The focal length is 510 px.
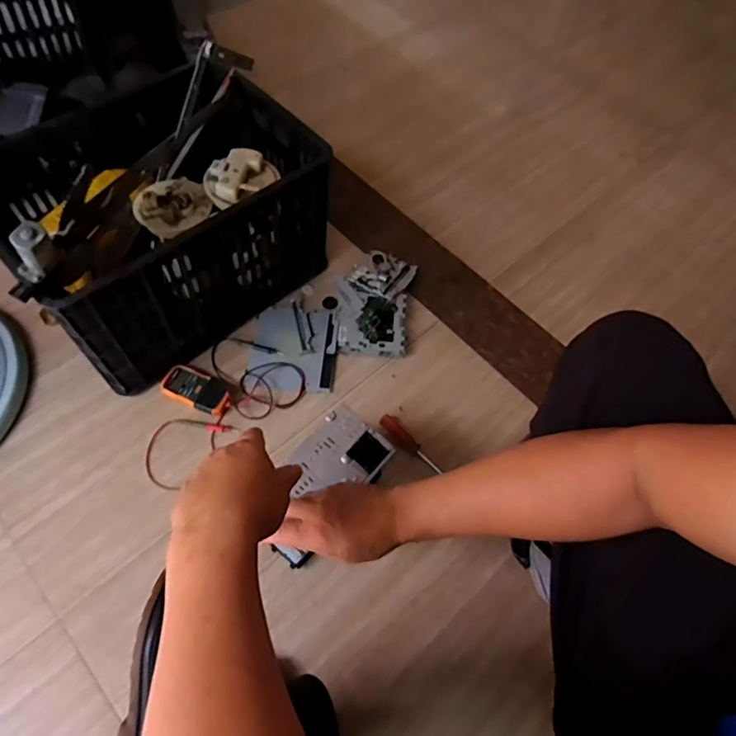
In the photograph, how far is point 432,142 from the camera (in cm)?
137.0

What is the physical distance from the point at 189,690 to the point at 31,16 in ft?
3.665

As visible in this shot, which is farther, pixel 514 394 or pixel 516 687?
pixel 514 394

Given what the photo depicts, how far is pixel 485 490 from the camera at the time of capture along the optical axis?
0.453m

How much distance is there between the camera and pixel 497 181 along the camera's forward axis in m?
1.369

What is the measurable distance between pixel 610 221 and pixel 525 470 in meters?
1.032

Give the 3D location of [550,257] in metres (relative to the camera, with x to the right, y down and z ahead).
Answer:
(0.417, -0.253, 1.158)

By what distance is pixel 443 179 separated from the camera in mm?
1356

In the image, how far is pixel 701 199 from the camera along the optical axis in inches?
51.44

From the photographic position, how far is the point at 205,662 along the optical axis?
262 millimetres

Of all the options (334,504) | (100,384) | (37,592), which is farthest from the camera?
(100,384)

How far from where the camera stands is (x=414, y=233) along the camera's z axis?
1.129m

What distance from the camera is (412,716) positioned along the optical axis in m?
0.694

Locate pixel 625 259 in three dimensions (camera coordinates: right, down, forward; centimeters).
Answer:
(59.3, -25.0, 116.7)

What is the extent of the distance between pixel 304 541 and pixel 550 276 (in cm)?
88.2

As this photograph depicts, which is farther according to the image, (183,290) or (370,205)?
(370,205)

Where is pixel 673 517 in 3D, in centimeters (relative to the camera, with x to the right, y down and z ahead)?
(22.2, 10.9, 36.8)

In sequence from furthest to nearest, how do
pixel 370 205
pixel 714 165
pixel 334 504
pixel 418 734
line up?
pixel 714 165, pixel 370 205, pixel 418 734, pixel 334 504

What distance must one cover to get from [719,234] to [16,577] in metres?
1.584

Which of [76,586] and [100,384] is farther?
[100,384]

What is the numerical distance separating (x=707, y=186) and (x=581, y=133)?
1.202 ft

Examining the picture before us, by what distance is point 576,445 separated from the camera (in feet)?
1.401

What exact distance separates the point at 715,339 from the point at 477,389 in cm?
61.5
